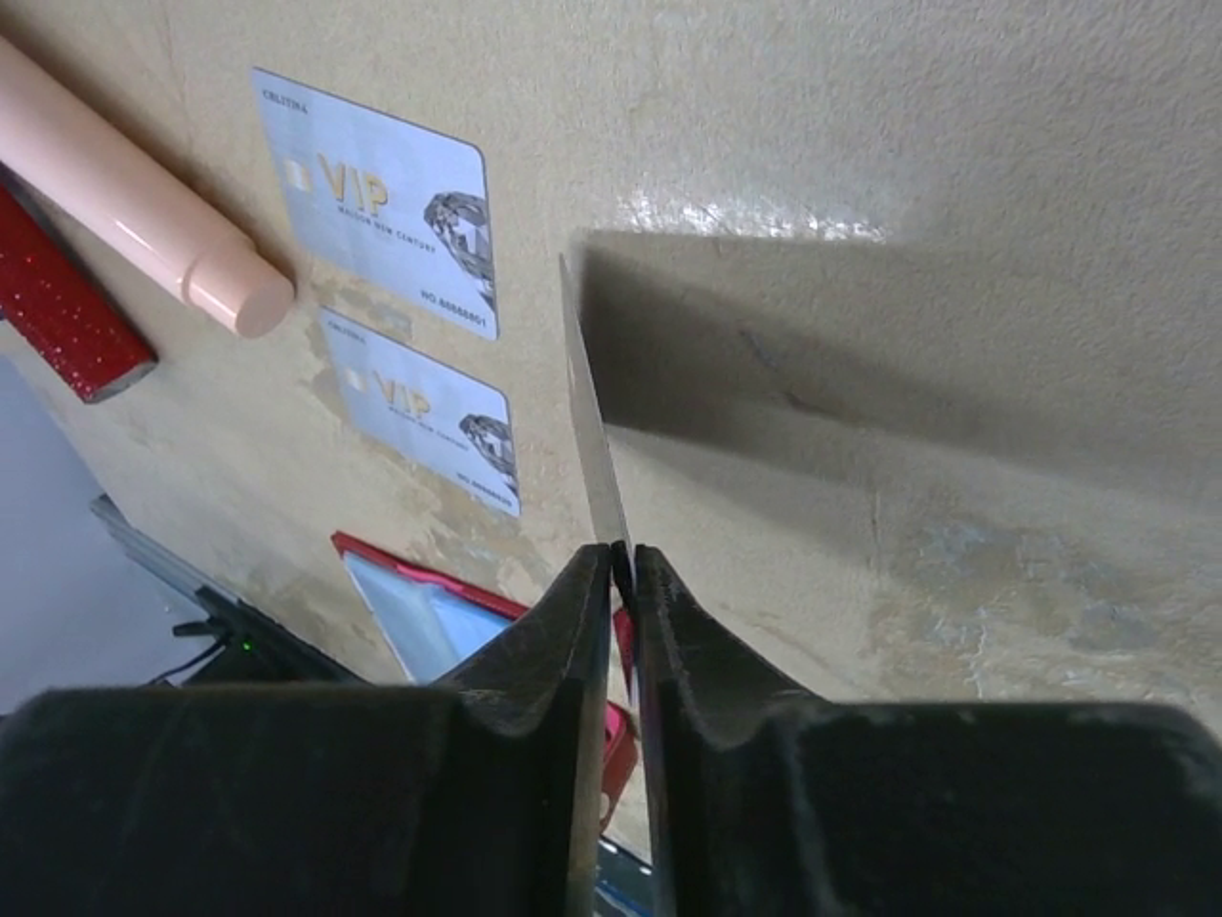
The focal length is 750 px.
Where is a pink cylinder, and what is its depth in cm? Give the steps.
Pixel: (58, 144)
Edge pixels: (97, 233), (154, 162)
Size in pixels = sqrt((154 - 97)^2 + (233 - 162)^2) = 91 px
True size: about 3.0 cm
Depth = focal length * true size / size in pixels = 750 * 3.0 / 91 = 24.7 cm
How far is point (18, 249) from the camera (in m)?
0.346
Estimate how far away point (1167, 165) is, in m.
0.099
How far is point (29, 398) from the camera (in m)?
0.660
